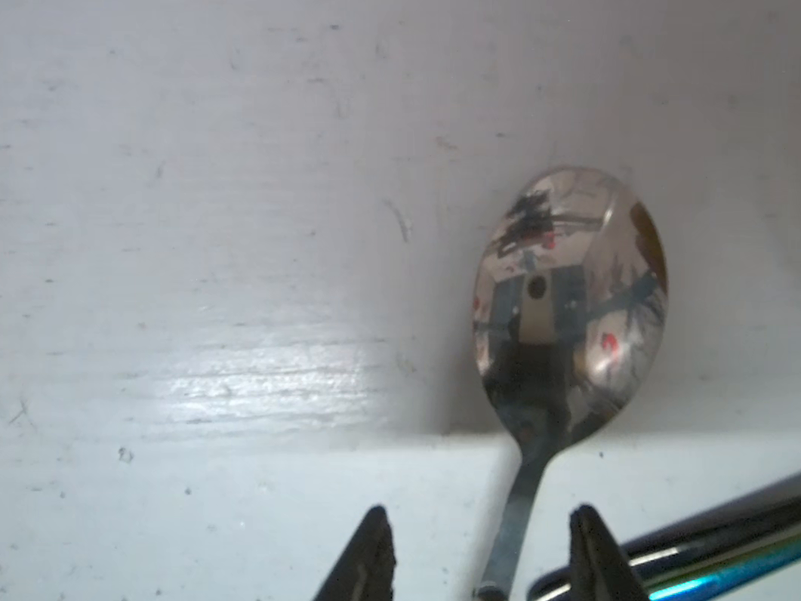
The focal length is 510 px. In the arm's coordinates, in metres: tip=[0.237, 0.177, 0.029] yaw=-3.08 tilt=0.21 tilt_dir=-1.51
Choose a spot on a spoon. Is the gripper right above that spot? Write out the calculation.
Spoon: at (568, 303)
Where the gripper would land: (473, 465)
Offset right in the picture: about 0.017 m
Offset up in the picture: about 0.039 m
Picture right, in the arm's axes = (cos(yaw), sin(yaw)) = (cos(-3.08), sin(-3.08)) = (-0.998, -0.062)
Picture up, in the arm's axes = (-sin(yaw), cos(yaw)) = (0.062, -0.998)
Move = offset right * picture right + offset up * picture up = 0.017 * (-0.998, -0.062) + 0.039 * (0.062, -0.998) = (-0.015, -0.040) m
New position = tip + move = (0.237, 0.177) + (-0.015, -0.040) = (0.222, 0.137) m
Distance to move = sqrt((-0.015)^2 + (-0.040)^2) = 0.043 m
Lined up (within 0.02 m)? 0.043 >= 0.02, so no
